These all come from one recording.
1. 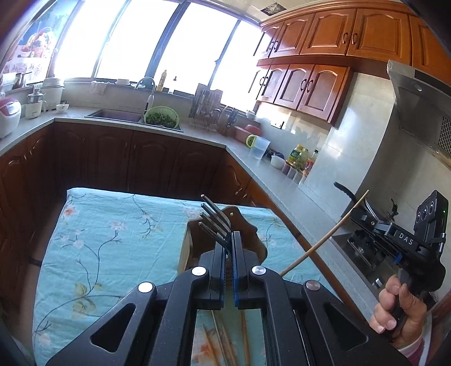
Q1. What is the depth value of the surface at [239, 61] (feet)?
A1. 5.3

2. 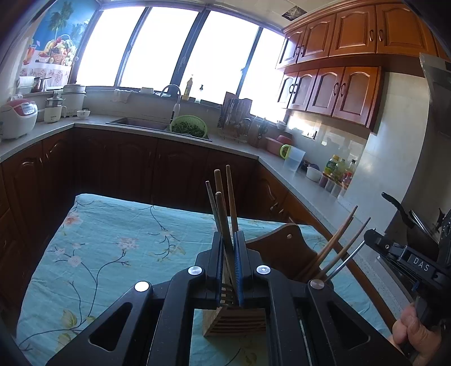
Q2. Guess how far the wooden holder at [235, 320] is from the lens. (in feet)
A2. 0.6

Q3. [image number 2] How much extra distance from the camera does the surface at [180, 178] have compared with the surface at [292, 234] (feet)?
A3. 3.6

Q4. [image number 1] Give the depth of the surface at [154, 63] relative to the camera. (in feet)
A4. 4.4

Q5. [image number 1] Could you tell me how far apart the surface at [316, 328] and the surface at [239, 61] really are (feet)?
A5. 7.4

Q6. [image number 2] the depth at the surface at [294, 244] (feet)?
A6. 0.7

